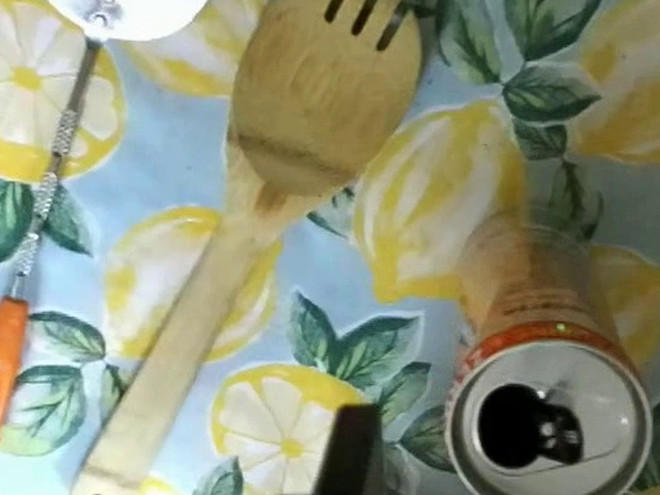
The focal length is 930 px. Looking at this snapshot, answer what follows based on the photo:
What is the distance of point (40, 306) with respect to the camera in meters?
0.424

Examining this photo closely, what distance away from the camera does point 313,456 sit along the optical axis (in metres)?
0.422

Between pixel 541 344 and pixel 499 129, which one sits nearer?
pixel 541 344

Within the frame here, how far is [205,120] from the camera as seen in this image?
0.387 meters

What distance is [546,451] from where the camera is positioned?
9.43 inches

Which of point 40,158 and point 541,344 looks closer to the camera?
point 541,344

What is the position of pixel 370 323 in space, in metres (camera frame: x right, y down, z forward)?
(0.018, 0.033, 0.400)

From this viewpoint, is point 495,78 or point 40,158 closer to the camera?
point 495,78

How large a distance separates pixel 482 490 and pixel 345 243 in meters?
0.163

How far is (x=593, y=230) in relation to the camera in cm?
37.2

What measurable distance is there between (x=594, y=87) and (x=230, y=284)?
0.169 m

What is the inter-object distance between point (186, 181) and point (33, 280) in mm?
83

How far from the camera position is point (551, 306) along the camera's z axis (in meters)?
0.248

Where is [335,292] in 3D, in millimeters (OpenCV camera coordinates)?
(3, 19, 398)

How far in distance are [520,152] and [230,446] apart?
0.609ft

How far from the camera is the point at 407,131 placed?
37.3cm

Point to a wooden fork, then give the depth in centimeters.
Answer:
(323, 87), 36.5 centimeters

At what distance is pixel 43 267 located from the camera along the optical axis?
418mm
